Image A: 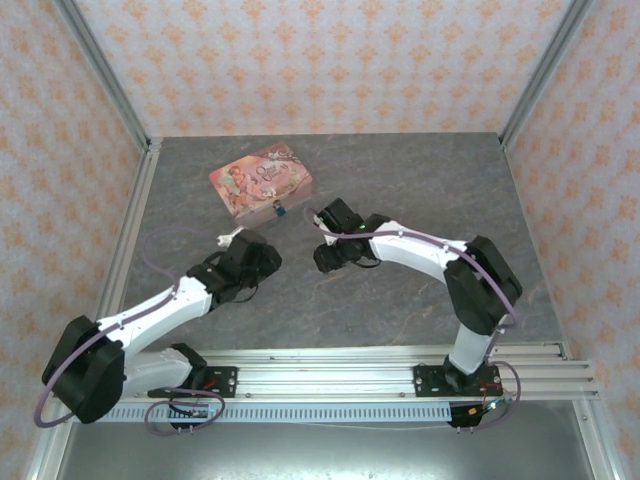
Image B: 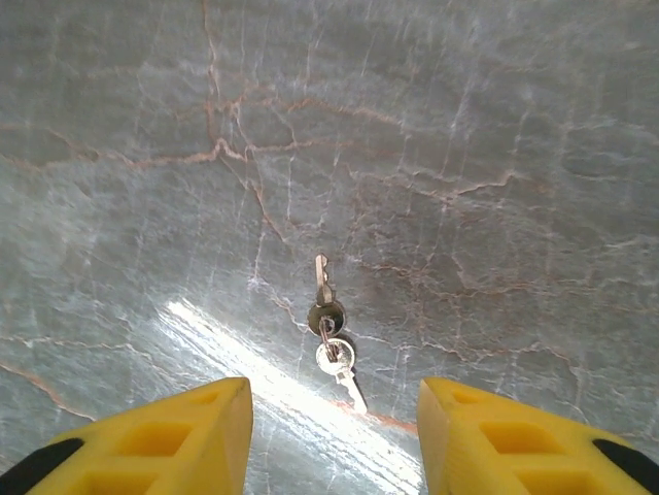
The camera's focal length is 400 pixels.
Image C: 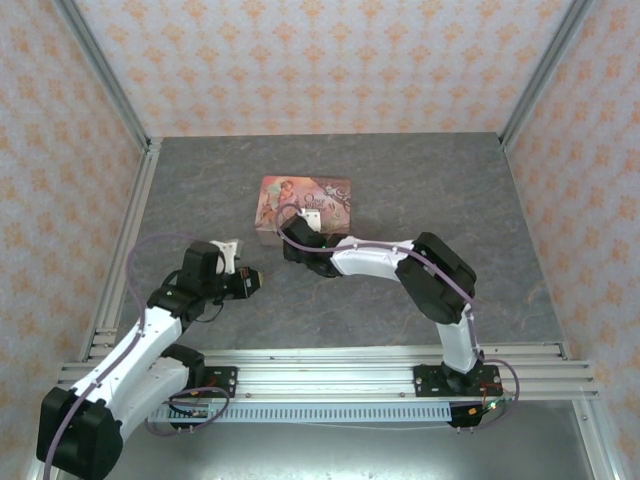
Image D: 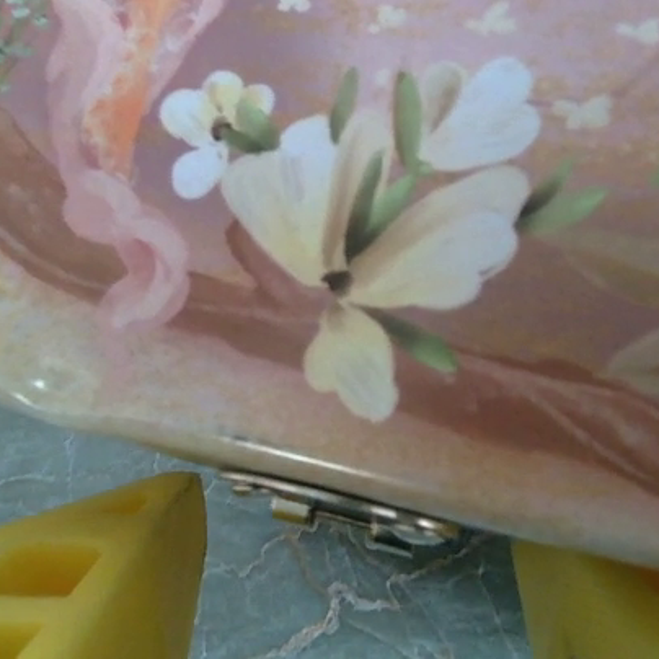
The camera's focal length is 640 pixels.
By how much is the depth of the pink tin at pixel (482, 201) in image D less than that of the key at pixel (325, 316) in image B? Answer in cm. 9.4 cm
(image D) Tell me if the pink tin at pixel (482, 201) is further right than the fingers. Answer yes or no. yes
